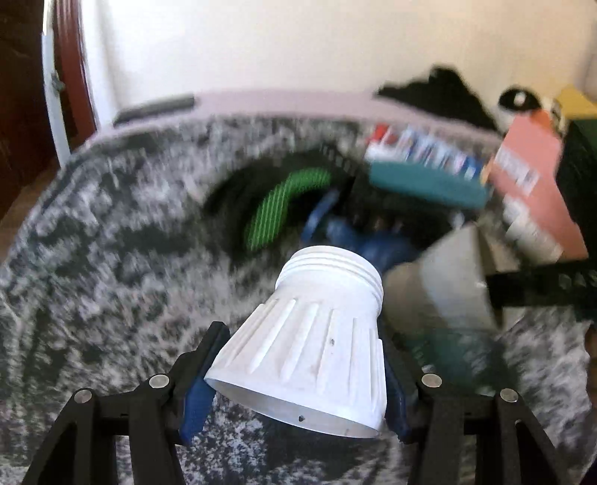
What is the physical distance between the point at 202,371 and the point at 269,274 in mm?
119

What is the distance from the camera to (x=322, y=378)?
0.224ft

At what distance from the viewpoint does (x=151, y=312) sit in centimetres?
16.1

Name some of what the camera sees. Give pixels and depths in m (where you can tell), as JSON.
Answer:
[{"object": "grey speckled fuzzy blanket", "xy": [112, 243], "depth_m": 0.189}, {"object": "pink box", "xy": [534, 187]}, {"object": "green striped strap", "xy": [276, 209], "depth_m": 0.195}, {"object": "white ribbed plastic cone", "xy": [317, 336], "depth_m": 0.082}]

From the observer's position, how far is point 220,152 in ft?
0.91

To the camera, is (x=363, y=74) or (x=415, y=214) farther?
(x=363, y=74)

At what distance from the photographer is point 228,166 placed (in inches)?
10.34

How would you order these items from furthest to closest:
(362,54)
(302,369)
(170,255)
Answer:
(362,54) > (170,255) > (302,369)

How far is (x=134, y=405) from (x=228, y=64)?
70.3 cm

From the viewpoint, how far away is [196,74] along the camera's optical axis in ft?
1.65

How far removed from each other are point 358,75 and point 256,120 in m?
0.43

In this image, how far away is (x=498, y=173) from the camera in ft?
0.99

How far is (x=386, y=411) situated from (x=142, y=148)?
0.37m

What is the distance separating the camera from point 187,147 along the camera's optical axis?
277 millimetres

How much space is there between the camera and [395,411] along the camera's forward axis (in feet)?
0.21

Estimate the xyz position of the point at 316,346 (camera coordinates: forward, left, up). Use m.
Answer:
(0.078, -0.008, -0.031)

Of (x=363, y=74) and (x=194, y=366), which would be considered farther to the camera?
(x=363, y=74)

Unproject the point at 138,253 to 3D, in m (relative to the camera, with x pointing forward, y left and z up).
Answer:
(0.187, 0.132, -0.001)
